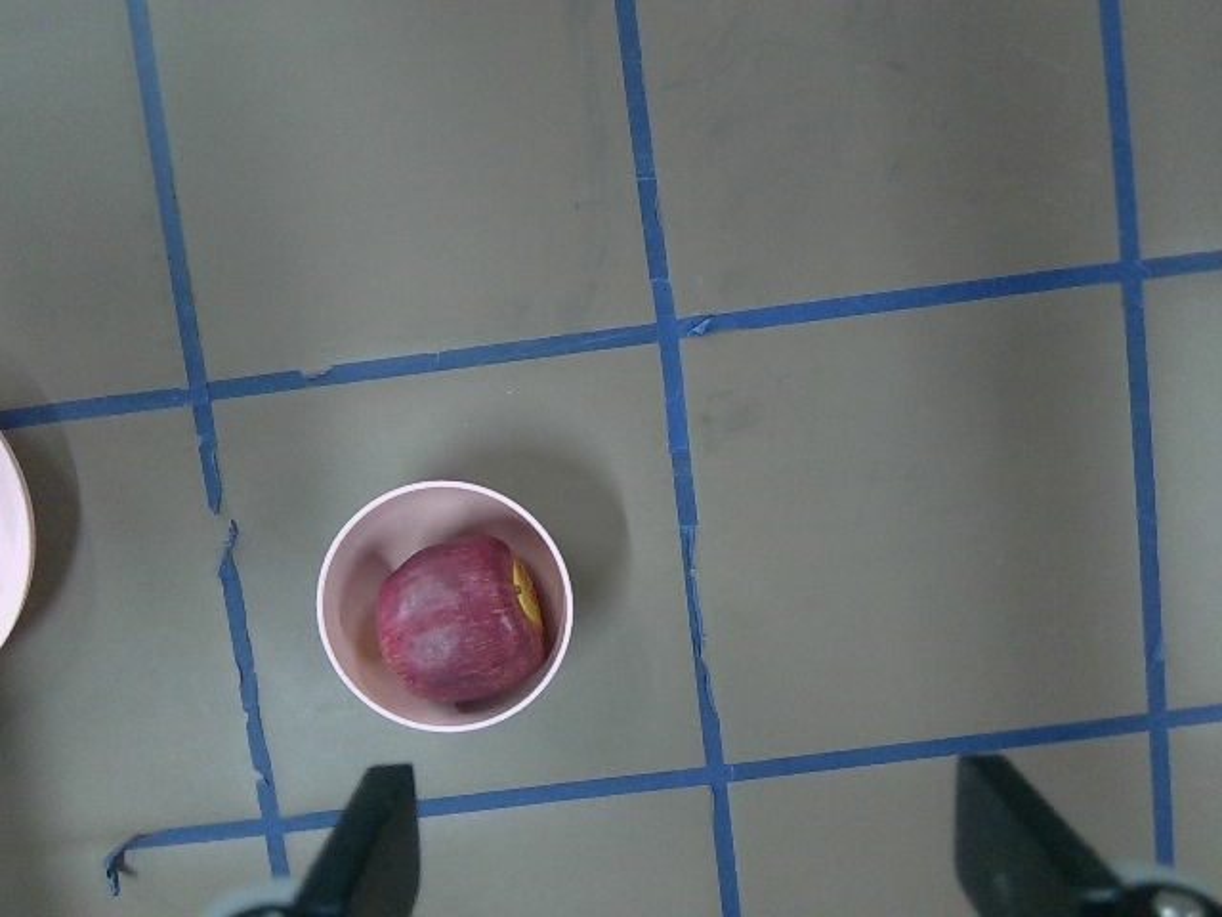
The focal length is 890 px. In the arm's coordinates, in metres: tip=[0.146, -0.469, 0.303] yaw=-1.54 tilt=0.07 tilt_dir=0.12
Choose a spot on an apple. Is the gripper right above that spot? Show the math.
Apple: pixel (461, 621)
Where the gripper would land: (647, 550)
Gap right in the image ≈ -0.085 m
Gap up in the image ≈ -0.020 m
Image right, in the arm's axes = (cos(yaw), sin(yaw)) = (cos(-1.54), sin(-1.54)) = (0.031, -1.000)
Image up, in the arm's axes = (-sin(yaw), cos(yaw)) = (1.000, 0.031)
Move = gap right × image right + gap up × image up = -0.085 × (0.031, -1.000) + (-0.020) × (1.000, 0.031) = (-0.023, 0.084) m
Target = tip + move = (0.146, -0.469) + (-0.023, 0.084) = (0.123, -0.385) m
Distance to move = √((-0.023)² + 0.084²) = 0.087 m
Lined up (within 0.02 m)? 0.087 ≥ 0.02, so no
